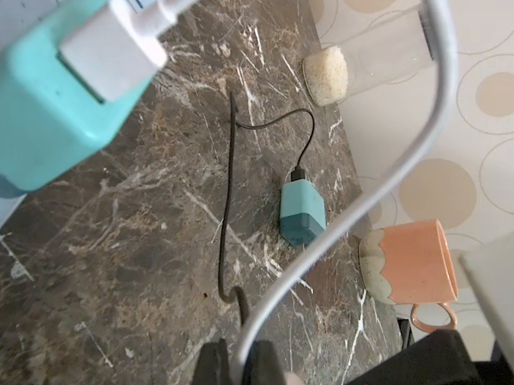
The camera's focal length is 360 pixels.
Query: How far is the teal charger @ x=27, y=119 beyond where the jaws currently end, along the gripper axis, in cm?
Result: 0.7 centimeters
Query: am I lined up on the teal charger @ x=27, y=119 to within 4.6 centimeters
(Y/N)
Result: N
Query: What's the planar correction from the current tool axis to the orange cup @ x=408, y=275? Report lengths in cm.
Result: right by 20.1 centimeters, down by 21.2 centimeters
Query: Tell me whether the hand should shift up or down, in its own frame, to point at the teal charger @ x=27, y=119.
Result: up
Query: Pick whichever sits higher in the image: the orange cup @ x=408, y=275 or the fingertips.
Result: the orange cup @ x=408, y=275
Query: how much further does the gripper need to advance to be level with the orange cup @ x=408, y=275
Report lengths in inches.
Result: 9.9 inches
